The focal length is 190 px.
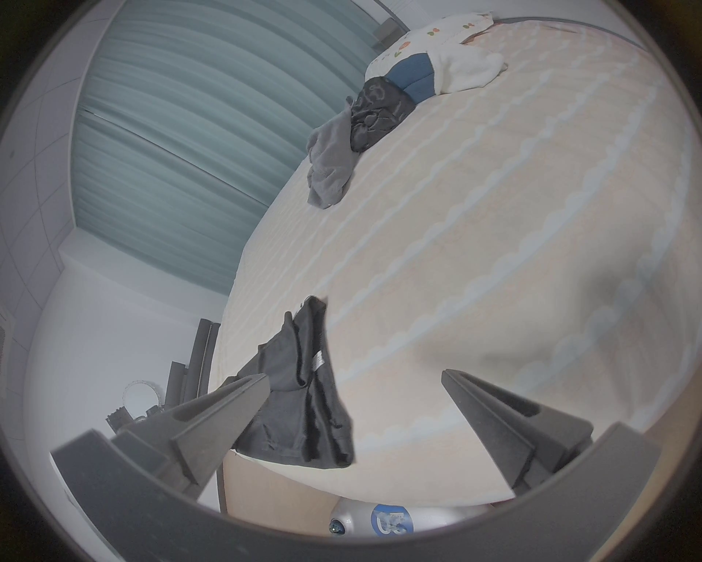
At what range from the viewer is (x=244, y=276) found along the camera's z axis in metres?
0.945

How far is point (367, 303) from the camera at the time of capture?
22.1cm

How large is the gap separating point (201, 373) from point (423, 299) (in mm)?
2652

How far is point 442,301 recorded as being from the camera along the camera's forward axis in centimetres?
15.4

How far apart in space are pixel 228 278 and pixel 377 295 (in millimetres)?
2613

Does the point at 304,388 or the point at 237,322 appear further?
the point at 237,322

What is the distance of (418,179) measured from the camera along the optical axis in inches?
9.05

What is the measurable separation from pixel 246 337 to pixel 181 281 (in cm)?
247.5

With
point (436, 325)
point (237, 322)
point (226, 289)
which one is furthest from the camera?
point (226, 289)

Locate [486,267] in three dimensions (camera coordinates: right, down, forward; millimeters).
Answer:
(110, -11, 134)

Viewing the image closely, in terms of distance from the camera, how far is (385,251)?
0.753 ft

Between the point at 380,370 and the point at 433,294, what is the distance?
0.088 m

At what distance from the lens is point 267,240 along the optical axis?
808mm

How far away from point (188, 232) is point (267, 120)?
1.422 metres

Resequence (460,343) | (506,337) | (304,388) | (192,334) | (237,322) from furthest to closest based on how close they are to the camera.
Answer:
1. (192,334)
2. (237,322)
3. (304,388)
4. (460,343)
5. (506,337)

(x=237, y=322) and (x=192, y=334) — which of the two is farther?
(x=192, y=334)

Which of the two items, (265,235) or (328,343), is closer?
(328,343)

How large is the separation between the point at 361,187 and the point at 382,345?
28.6 cm

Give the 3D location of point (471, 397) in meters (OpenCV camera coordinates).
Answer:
(0.049, 0.047, 0.062)

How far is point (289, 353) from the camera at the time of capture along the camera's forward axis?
0.282 meters

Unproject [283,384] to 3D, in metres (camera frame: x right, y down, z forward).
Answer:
(-0.100, 0.154, 0.253)

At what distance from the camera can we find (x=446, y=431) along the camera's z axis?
107mm

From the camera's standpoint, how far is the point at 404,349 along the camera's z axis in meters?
0.163
